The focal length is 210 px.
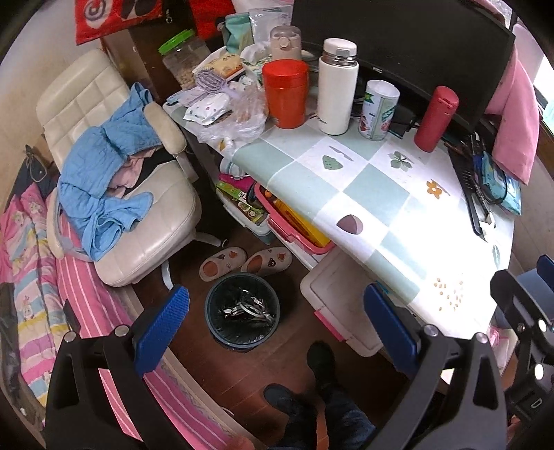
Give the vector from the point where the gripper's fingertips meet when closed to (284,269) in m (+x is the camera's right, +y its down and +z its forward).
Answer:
(0.039, 0.177, 0.885)

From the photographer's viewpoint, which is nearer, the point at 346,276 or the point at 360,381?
the point at 346,276

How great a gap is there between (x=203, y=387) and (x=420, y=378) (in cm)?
116.2

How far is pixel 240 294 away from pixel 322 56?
88.6 centimetres

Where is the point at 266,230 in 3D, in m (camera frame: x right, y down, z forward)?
(-0.038, 0.017, 0.854)

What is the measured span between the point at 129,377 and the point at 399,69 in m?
0.57

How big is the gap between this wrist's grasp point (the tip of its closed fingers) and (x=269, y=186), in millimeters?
262

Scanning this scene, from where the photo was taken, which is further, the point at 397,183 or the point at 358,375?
the point at 358,375

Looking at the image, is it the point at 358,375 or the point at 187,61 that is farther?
the point at 358,375

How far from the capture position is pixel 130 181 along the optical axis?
70.7 centimetres

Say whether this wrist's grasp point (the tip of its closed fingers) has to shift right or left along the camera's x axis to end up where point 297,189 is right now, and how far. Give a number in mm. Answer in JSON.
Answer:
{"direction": "right", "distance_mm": 37}

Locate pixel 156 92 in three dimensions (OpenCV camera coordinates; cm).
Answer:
(-42.9, -47.9, 56.9)

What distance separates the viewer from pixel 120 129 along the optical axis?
0.61 metres

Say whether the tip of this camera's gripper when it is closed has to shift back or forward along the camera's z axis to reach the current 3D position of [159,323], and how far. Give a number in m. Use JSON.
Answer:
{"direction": "back", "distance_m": 0.055}

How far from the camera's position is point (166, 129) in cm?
53.8

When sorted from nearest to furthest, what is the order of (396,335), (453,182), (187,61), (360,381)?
(396,335)
(453,182)
(187,61)
(360,381)

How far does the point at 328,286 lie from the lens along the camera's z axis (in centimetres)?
47.9

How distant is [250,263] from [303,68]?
86.7cm

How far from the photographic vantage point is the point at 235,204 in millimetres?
862

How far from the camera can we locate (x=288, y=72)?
303 millimetres

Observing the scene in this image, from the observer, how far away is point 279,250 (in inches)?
40.44

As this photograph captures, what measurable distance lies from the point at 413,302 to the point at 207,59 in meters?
0.71

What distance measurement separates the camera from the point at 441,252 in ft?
0.94

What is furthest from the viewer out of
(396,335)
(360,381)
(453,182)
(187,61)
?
(360,381)

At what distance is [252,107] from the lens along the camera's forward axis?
369 mm

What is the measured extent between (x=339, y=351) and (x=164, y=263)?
0.96m

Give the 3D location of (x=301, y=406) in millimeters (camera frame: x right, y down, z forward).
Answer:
(110, 791, 681)
